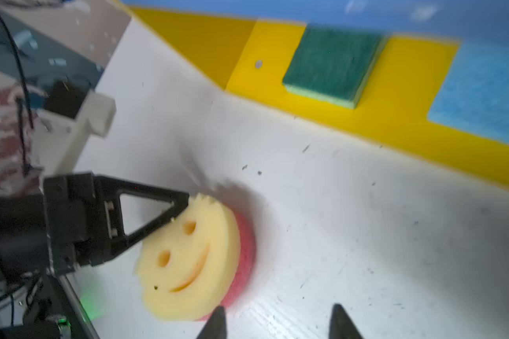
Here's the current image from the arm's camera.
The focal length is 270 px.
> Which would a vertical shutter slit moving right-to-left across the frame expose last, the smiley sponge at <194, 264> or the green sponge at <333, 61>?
the smiley sponge
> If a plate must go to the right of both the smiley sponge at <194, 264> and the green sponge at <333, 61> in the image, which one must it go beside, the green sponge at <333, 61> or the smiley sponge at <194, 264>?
the green sponge
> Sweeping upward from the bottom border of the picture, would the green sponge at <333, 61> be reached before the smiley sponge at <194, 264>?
no
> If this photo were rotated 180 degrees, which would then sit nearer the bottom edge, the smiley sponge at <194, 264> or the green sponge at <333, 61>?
the green sponge
